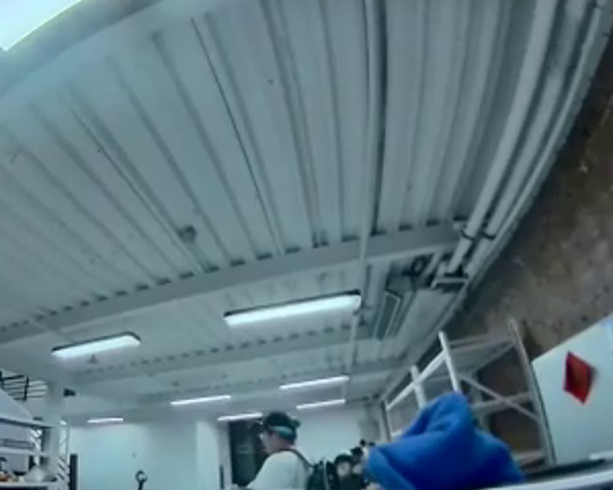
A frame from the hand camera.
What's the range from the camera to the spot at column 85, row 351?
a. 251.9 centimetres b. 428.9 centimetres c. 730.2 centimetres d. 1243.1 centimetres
a. 251.9 centimetres

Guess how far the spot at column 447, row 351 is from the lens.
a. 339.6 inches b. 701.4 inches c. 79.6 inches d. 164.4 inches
c. 79.6 inches

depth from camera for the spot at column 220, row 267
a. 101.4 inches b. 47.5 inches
a. 101.4 inches

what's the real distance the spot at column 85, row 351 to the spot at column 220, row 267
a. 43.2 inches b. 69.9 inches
b. 69.9 inches

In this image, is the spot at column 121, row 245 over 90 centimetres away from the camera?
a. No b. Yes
b. Yes

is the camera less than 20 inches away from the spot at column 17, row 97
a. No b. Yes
a. No

